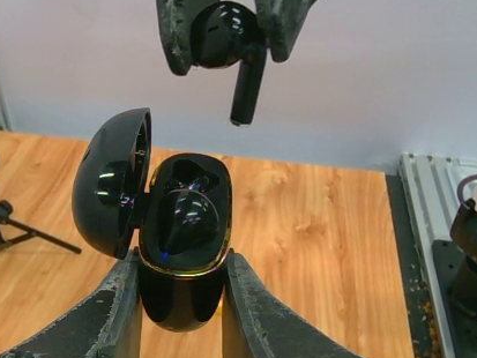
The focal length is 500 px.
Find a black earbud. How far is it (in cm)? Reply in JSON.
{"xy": [225, 32], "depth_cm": 11.6}
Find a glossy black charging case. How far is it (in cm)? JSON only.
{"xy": [178, 214], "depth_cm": 11.9}
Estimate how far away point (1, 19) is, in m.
0.817
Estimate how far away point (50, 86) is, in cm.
88.0
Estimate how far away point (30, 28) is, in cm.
81.9
